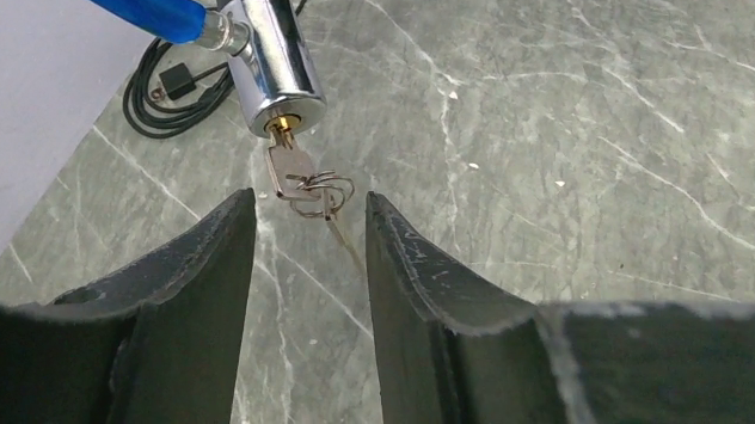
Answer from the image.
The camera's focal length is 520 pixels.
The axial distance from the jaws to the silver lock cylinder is 2.2 centimetres.
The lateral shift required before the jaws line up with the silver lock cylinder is 0.9 centimetres to the left.
